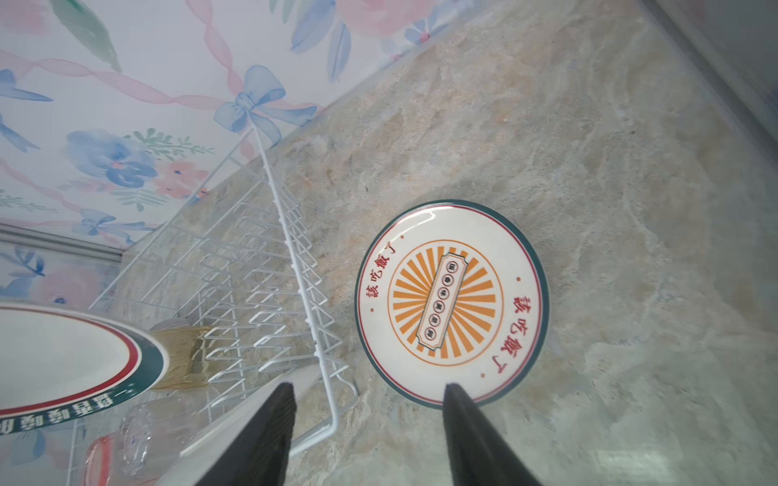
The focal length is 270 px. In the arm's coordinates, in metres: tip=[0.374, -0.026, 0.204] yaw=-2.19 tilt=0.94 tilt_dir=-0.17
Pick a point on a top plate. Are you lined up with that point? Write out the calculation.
Top plate: pixel (452, 296)
Going straight down, the gripper lands at: (466, 367)
Offset right in the picture ≈ -0.007 m
Offset up in the picture ≈ 0.059 m
Picture right, in the arm's axes = (cos(yaw), sin(yaw)) = (cos(-2.19), sin(-2.19)) = (-0.580, -0.814)
Picture up, in the arm's axes = (-sin(yaw), cos(yaw)) = (0.814, -0.580)
Move = offset right × picture right + offset up × picture up = -0.007 × (-0.580, -0.814) + 0.059 × (0.814, -0.580) = (0.052, -0.029) m
New position = tip + move = (0.374, -0.026) + (0.052, -0.029) = (0.426, -0.055) m
Length of the move = √(0.052² + (-0.029)²) = 0.060 m
Lined up (within 0.02 m)? 0.060 ≥ 0.02, so no
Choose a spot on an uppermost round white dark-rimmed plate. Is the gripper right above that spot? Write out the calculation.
Uppermost round white dark-rimmed plate: pixel (79, 361)
Going straight down, the gripper lands at: (466, 367)
Offset right in the picture ≈ -0.242 m
Offset up in the picture ≈ 0.007 m
Picture right, in the arm's axes = (cos(yaw), sin(yaw)) = (cos(-2.19), sin(-2.19)) = (-0.580, -0.814)
Picture up, in the arm's axes = (-sin(yaw), cos(yaw)) = (0.814, -0.580)
Move = offset right × picture right + offset up × picture up = -0.242 × (-0.580, -0.814) + 0.007 × (0.814, -0.580) = (0.146, 0.193) m
New position = tip + move = (0.374, -0.026) + (0.146, 0.193) = (0.520, 0.167) m
Length of the move = √(0.146² + 0.193²) = 0.242 m
Lined up (within 0.02 m)? 0.242 ≥ 0.02, so no
